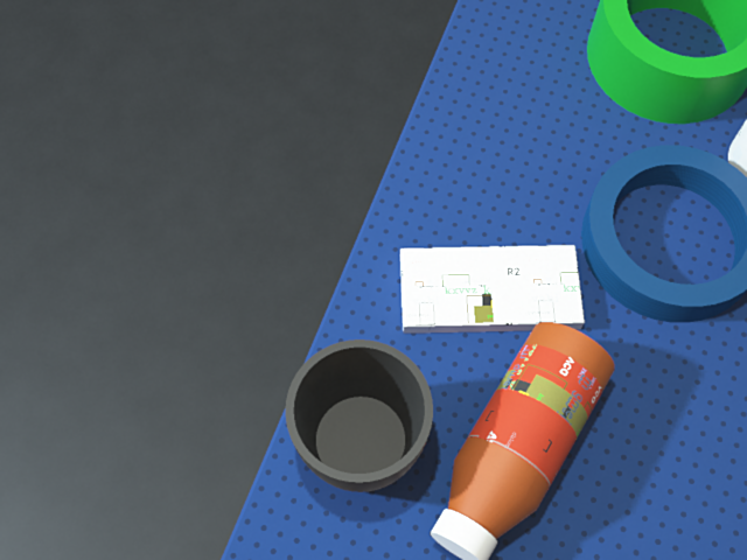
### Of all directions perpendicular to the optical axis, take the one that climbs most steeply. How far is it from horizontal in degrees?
About 24 deg

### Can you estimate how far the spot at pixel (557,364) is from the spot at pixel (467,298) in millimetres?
About 73 mm

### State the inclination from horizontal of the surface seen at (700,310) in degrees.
About 89 deg

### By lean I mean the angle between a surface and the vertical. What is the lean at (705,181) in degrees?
About 0 deg

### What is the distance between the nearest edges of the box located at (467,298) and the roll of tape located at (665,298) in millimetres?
About 7 mm

